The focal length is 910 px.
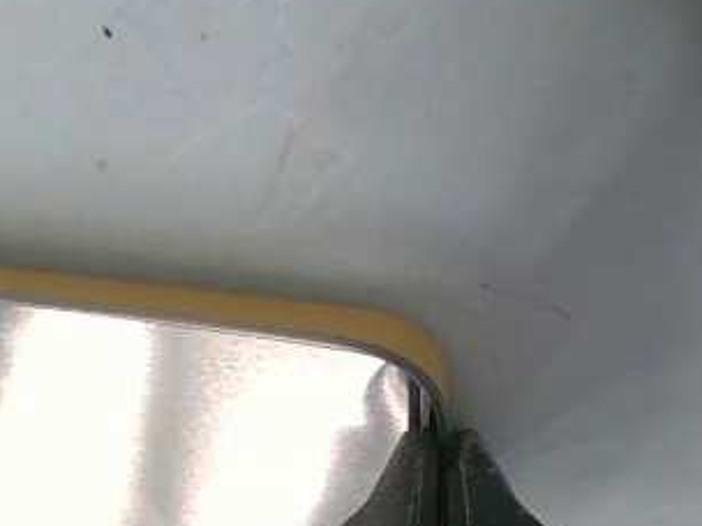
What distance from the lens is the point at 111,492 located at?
16.4cm

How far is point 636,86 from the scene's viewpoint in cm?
11.4

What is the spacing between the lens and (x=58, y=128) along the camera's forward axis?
0.443 ft

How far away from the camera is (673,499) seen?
5.56 inches

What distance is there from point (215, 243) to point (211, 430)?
35 millimetres

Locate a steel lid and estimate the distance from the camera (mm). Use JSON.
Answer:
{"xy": [49, 455], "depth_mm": 163}

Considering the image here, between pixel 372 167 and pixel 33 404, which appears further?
pixel 33 404

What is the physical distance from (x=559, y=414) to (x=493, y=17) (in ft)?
0.199

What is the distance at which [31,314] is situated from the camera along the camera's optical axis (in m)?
0.150

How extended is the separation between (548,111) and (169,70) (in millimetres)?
51

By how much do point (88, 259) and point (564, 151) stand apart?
0.244 ft

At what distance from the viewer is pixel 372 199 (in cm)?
12.9

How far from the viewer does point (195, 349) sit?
0.147 metres

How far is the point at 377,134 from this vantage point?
12.5cm

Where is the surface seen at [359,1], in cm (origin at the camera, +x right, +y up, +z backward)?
(0.1, 3.3, -11.8)

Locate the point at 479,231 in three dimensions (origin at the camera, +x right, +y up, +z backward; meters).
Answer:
(0.018, 0.004, -0.128)

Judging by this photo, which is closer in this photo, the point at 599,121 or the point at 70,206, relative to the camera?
the point at 599,121
